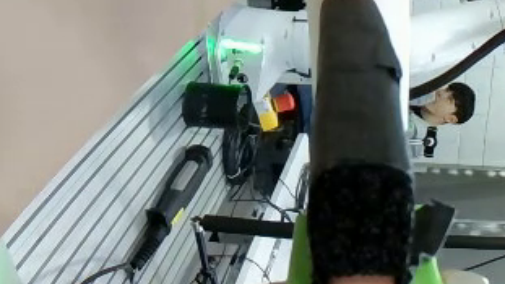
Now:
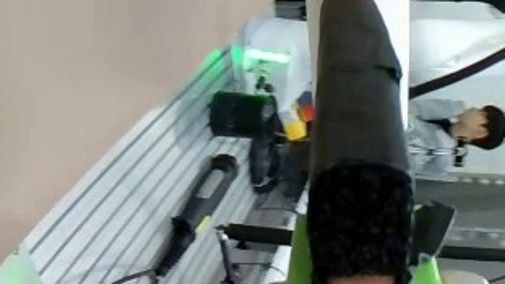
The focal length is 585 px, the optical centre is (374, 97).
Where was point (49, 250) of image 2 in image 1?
[26, 245]
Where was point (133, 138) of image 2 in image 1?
[109, 129]
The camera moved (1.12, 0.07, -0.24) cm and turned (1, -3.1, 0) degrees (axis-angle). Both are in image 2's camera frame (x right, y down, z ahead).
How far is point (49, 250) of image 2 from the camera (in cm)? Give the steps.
Match in image 1: (26, 245)
Lens distortion: too large to triangulate
Depth by eye: about 54.3 cm
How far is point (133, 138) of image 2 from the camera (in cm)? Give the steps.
Match in image 1: (109, 129)
Lens distortion: too large to triangulate
Depth by eye: about 72.7 cm
